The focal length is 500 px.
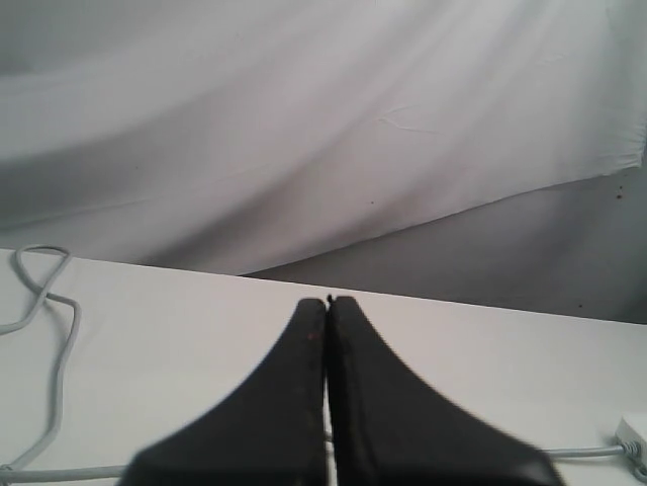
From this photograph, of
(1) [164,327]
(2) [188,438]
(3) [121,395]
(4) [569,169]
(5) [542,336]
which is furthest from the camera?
(4) [569,169]

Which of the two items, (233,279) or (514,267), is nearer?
(233,279)

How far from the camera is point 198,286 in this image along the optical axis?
0.655 metres

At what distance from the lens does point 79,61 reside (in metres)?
0.757

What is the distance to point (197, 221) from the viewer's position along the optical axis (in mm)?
883

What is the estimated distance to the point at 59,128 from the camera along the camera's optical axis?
0.775m

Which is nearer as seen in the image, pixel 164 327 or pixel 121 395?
pixel 121 395

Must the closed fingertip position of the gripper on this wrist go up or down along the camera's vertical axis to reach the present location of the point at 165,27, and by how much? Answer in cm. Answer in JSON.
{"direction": "up", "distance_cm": 32.8}

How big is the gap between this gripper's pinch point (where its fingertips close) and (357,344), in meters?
0.030

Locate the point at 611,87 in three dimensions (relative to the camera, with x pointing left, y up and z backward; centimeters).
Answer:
(-54.5, 25.0, -94.8)

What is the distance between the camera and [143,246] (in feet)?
2.869

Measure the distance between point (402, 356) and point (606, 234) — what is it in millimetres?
703

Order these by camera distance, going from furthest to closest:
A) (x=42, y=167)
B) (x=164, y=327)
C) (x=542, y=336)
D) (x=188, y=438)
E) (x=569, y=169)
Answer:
(x=569, y=169)
(x=42, y=167)
(x=542, y=336)
(x=164, y=327)
(x=188, y=438)

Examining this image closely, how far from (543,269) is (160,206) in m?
0.792

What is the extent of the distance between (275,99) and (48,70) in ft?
1.134

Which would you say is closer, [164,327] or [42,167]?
[164,327]

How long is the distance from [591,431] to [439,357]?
162mm

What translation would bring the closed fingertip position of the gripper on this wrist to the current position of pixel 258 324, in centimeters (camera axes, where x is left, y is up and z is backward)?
(7.6, -9.0, -46.6)

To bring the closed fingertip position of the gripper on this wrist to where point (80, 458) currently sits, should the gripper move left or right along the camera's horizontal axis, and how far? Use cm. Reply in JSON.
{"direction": "left", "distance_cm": 17.9}

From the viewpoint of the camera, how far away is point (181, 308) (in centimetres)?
59.2

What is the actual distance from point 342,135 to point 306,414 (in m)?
0.864

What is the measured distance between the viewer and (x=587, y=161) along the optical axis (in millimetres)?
992

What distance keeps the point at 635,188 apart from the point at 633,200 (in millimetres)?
26

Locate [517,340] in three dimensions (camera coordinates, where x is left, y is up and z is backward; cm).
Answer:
(-25.4, -15.6, -65.1)

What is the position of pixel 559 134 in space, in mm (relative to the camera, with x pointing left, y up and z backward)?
(-460, 167, -972)

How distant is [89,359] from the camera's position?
1.567ft

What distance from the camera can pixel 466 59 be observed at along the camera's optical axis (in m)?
0.911
